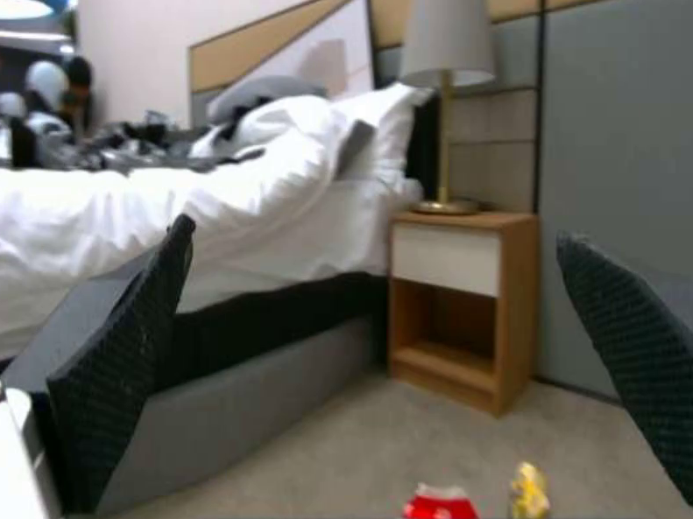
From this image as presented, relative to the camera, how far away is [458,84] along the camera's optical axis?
55.79 inches

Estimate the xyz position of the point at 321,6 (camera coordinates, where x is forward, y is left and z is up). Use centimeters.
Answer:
(184.9, 11.0, 82.5)

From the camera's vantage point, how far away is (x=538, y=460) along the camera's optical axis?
103.4cm

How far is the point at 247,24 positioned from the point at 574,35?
1.570 m

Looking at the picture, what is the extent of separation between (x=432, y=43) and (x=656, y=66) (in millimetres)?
594

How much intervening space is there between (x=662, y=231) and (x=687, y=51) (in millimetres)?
351

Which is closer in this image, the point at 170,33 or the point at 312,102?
the point at 312,102

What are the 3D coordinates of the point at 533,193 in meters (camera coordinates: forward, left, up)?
(1.334, -0.582, 0.154)

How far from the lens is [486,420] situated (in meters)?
1.195

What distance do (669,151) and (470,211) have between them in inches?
20.50

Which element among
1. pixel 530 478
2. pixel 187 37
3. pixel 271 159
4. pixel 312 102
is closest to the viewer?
pixel 530 478

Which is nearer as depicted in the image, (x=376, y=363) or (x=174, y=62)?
(x=376, y=363)

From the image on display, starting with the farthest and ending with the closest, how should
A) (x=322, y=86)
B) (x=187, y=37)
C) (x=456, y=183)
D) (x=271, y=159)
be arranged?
(x=187, y=37) → (x=322, y=86) → (x=456, y=183) → (x=271, y=159)

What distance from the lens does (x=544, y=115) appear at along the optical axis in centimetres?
130.1

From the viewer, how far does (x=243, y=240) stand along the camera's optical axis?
0.964 m

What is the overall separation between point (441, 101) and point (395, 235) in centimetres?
35.9

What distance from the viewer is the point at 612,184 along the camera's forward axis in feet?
3.967

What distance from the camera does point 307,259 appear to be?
1.129 metres

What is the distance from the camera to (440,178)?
4.437 feet

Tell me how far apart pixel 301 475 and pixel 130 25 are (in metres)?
3.122

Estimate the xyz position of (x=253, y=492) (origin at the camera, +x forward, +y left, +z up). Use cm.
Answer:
(94.9, 20.5, -38.6)

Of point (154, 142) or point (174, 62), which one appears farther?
point (174, 62)

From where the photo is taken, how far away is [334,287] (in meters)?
1.274
